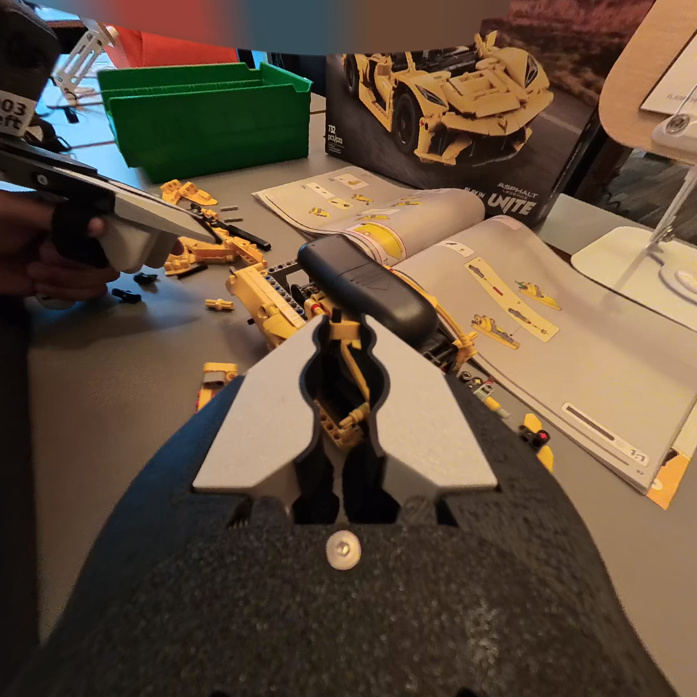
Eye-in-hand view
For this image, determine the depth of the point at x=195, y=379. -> 22.4 centimeters
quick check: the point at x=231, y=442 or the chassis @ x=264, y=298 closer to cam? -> the point at x=231, y=442
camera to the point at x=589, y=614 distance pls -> 4.6 centimeters
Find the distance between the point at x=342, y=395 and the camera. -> 20.8 centimeters
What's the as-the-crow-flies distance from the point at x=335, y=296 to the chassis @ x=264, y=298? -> 6.7 centimeters
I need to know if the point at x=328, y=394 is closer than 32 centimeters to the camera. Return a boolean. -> true
